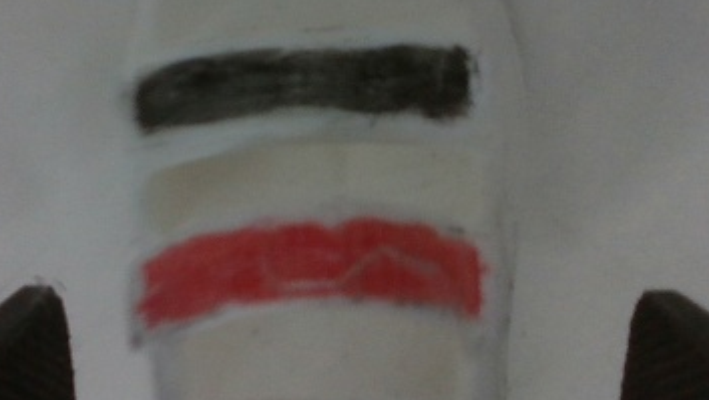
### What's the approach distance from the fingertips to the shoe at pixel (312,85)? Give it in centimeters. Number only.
1.0

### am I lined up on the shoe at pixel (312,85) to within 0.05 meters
Yep

